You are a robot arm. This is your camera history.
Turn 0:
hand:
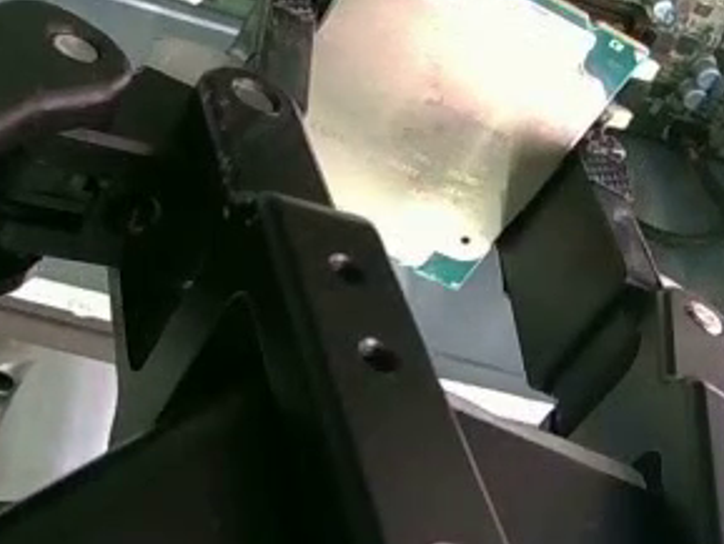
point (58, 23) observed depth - 10.5 cm
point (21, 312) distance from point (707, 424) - 15.6 cm
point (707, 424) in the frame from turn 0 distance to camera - 9.8 cm
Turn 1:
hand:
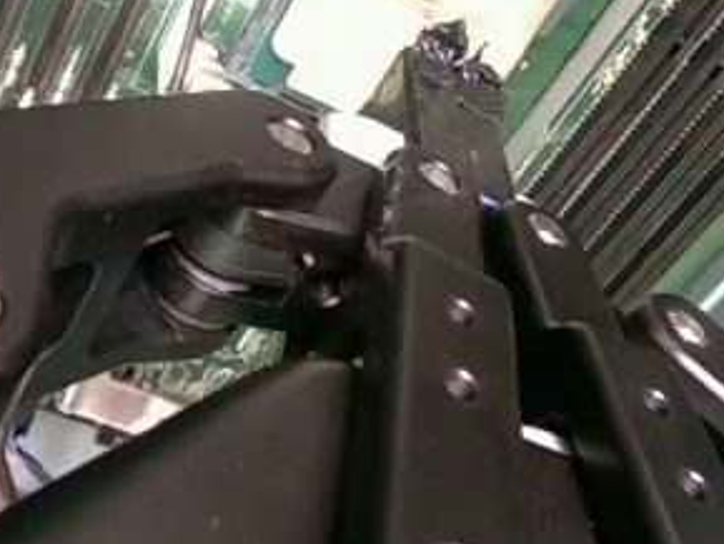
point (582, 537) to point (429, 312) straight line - 2.3 cm
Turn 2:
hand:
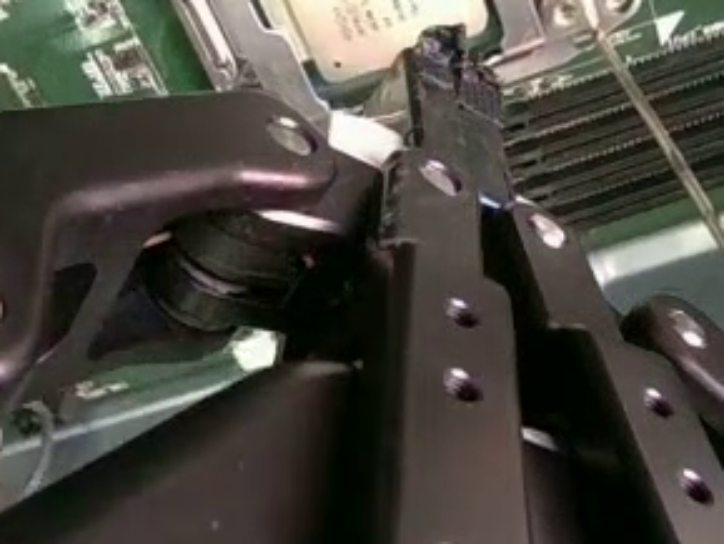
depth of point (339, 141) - 13.3 cm
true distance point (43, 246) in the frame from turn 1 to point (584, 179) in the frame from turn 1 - 14.8 cm
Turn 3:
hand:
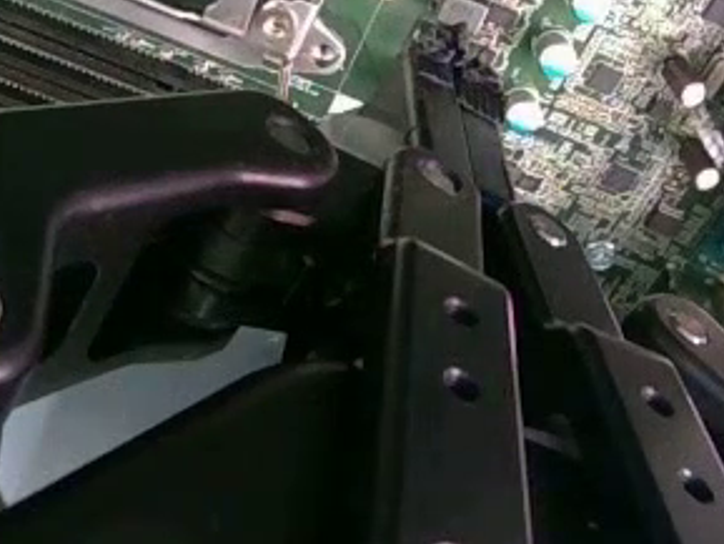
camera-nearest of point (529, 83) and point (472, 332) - point (472, 332)
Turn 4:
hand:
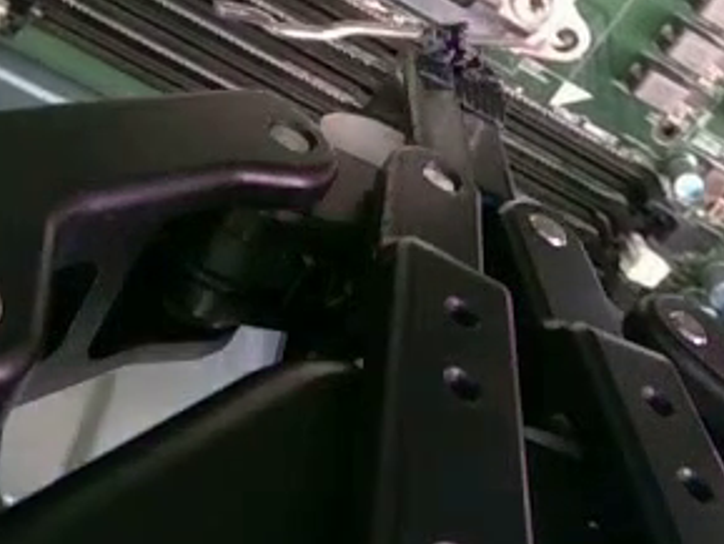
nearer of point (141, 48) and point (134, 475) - point (134, 475)
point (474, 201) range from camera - 12.2 cm
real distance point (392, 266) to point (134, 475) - 3.6 cm
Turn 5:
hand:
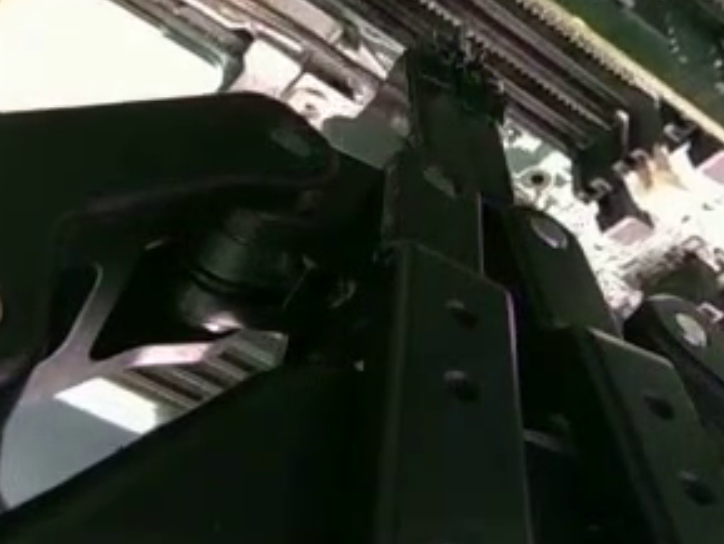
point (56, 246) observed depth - 8.2 cm
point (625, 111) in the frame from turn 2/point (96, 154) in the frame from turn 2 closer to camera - point (96, 154) in the frame from turn 2
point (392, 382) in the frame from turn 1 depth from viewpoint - 8.2 cm
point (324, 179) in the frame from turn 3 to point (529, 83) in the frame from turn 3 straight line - 12.0 cm
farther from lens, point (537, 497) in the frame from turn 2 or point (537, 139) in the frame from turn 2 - point (537, 139) in the frame from turn 2
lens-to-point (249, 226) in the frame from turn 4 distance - 10.7 cm
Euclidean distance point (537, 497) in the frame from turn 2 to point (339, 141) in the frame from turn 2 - 6.0 cm
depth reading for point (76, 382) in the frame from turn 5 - 10.0 cm
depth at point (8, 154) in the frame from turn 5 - 8.6 cm
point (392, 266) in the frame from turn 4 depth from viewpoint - 9.8 cm
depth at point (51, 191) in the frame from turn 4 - 8.5 cm
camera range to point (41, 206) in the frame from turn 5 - 8.3 cm
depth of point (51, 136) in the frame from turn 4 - 9.1 cm
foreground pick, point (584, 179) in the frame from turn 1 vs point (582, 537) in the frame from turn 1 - point (582, 537) in the frame from turn 1
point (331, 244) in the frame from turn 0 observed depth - 9.1 cm
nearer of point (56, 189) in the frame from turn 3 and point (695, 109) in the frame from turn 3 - point (56, 189) in the frame from turn 3
